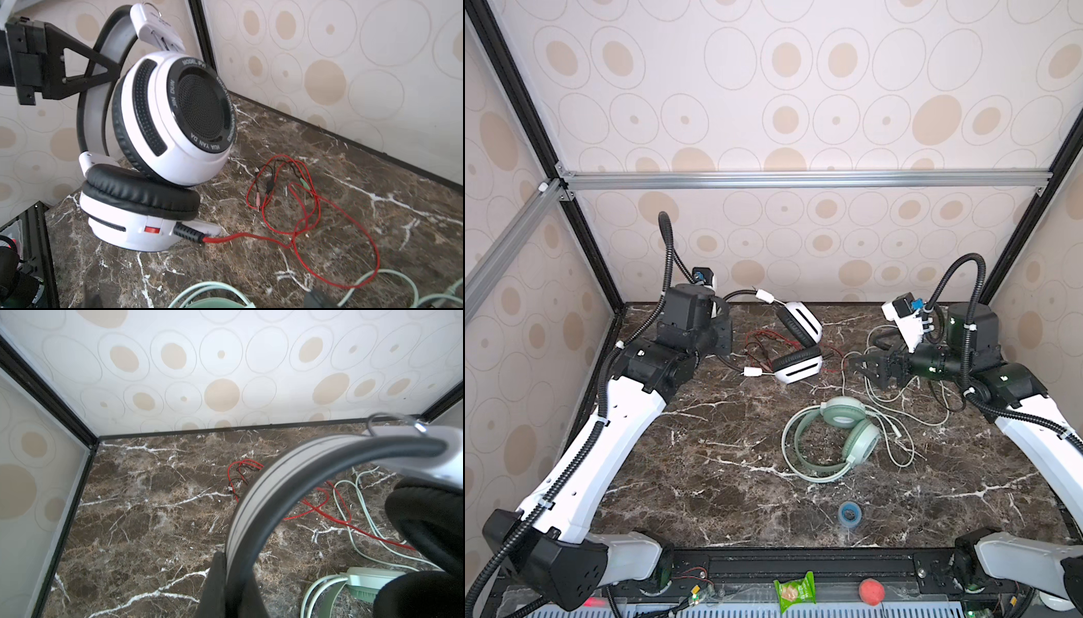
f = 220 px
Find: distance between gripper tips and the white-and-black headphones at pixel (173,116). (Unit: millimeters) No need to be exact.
It's 107mm.
